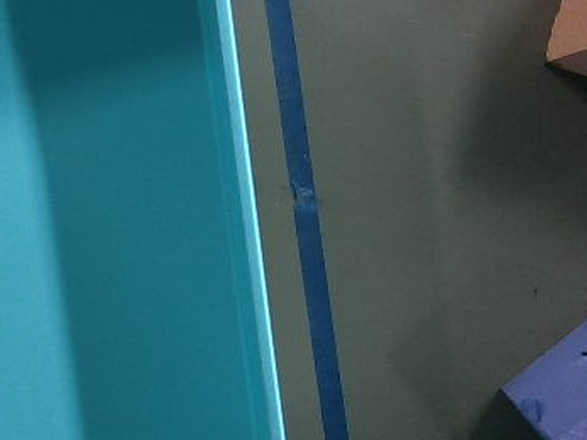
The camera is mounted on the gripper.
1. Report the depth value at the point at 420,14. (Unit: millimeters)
Approximately 325 mm.
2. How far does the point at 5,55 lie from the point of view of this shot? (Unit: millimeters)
Approximately 314 mm.
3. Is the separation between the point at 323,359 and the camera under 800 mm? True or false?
True.
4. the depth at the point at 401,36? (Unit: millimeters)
Approximately 326 mm.
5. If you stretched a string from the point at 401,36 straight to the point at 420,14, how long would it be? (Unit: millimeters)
Approximately 11 mm.
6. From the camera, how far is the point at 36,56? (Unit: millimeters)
Approximately 315 mm.
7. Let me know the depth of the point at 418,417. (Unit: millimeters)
Approximately 343 mm.
